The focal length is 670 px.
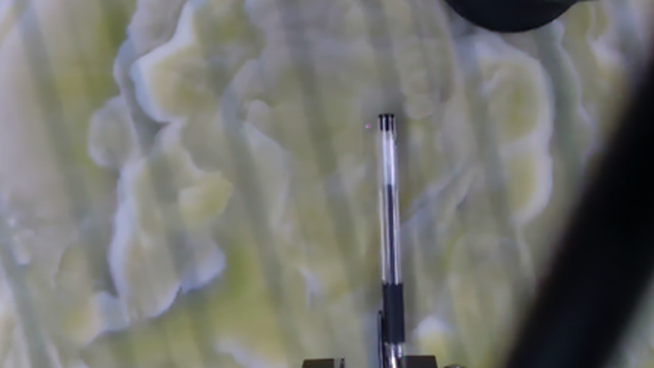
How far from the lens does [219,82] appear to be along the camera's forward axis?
0.330 meters

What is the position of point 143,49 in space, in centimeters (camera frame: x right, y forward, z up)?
(-8.7, 32.9, 6.4)

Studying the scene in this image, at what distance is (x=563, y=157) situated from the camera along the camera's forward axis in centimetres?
33.3

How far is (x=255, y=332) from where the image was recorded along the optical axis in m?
0.339

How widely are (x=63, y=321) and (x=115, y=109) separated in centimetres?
10.6

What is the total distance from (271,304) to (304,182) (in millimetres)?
63

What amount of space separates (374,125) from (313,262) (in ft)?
0.245

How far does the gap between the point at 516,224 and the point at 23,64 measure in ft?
0.821

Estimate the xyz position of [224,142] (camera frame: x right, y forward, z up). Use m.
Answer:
(-0.050, 0.332, 0.020)

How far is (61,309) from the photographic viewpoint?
0.337 m

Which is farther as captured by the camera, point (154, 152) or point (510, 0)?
point (154, 152)

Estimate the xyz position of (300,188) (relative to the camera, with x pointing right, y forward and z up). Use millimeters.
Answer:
(-13, 334, -2)

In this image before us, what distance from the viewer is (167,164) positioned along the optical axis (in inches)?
13.10

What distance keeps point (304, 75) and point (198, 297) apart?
0.397 feet

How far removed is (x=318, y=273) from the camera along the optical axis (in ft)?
1.105

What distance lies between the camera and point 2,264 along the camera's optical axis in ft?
1.102

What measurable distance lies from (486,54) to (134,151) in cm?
17.8

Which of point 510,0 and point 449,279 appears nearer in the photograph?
point 510,0

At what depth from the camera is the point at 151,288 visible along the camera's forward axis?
337 millimetres

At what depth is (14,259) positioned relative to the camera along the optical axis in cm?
33.6

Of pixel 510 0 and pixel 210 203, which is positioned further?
pixel 210 203
